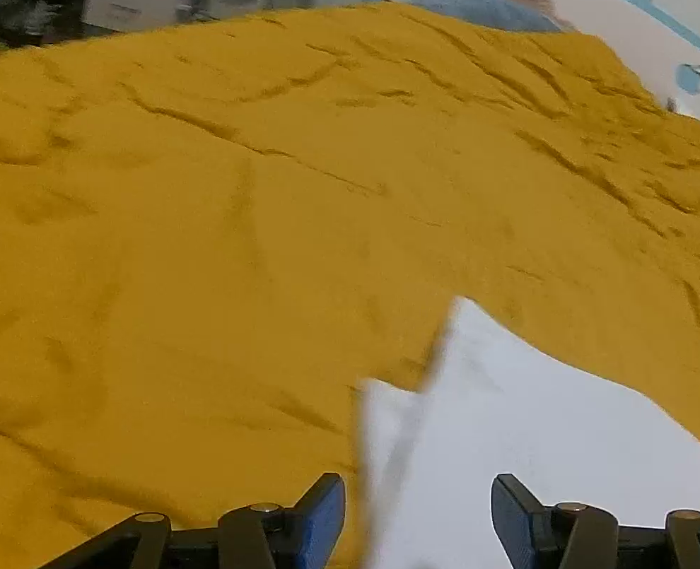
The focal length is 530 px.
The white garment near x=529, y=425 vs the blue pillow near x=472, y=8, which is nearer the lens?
The white garment
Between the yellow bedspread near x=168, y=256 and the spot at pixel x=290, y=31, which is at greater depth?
The spot at pixel x=290, y=31
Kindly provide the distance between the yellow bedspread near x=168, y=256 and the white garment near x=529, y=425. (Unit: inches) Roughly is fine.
9in
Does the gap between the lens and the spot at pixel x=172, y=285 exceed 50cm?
No
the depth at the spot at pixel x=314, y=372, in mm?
272mm
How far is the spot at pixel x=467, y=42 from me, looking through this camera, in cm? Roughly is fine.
105cm
